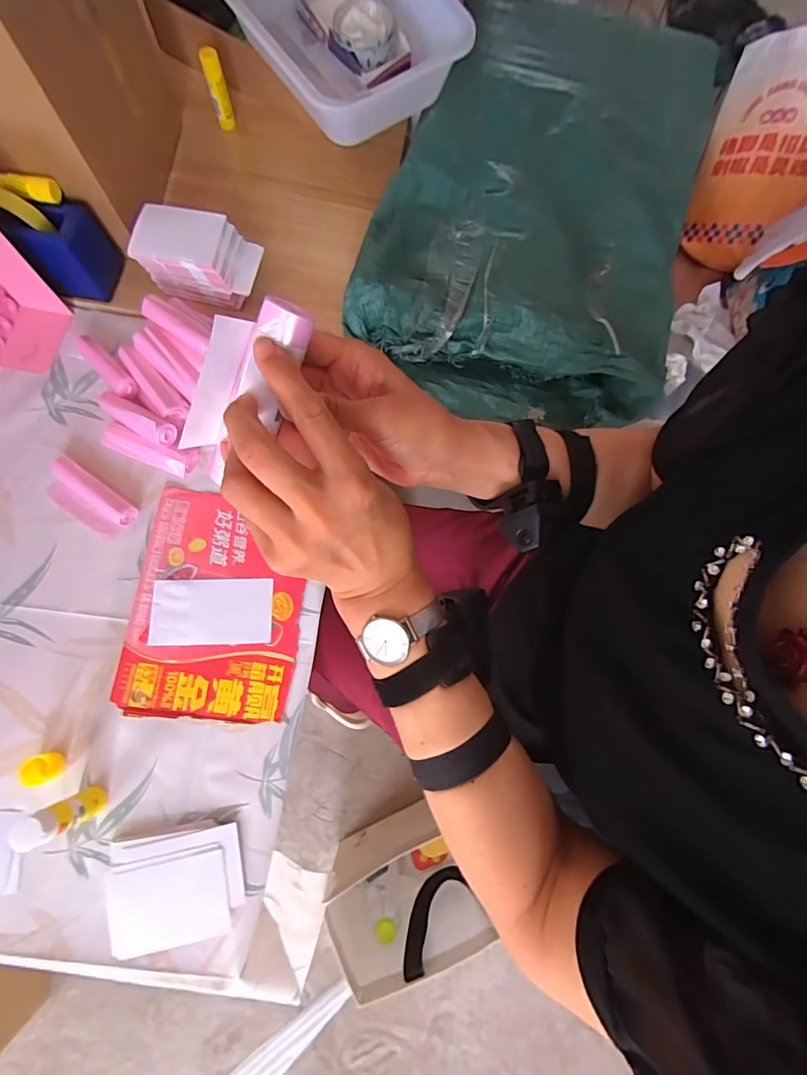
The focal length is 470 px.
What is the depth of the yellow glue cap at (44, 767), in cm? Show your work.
Endpoints: (17, 779), (65, 758)
True size: about 5.8 cm
Apparent size = sqrt((65 - 17)^2 + (779 - 758)^2) = 52 px
Distance = focal length * true size / apparent size = 470 * 5.8 / 52 = 52.4 cm
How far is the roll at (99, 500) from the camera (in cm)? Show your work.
Endpoints: (51, 467), (129, 526)
True size: about 12.3 cm
Apparent size = sqrt((129 - 51)^2 + (526 - 467)^2) = 98 px
Distance = focal length * true size / apparent size = 470 * 12.3 / 98 = 59.0 cm
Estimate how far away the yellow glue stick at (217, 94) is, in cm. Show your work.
Endpoints: (204, 45), (231, 132)
True size: about 14.0 cm
Apparent size = sqrt((231 - 204)^2 + (132 - 45)^2) = 91 px
Distance = focal length * true size / apparent size = 470 * 14.0 / 91 = 72.3 cm
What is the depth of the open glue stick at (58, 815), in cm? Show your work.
Endpoints: (9, 842), (107, 796)
True size: about 10.9 cm
Apparent size = sqrt((107 - 9)^2 + (842 - 796)^2) = 108 px
Distance = focal length * true size / apparent size = 470 * 10.9 / 108 = 47.4 cm
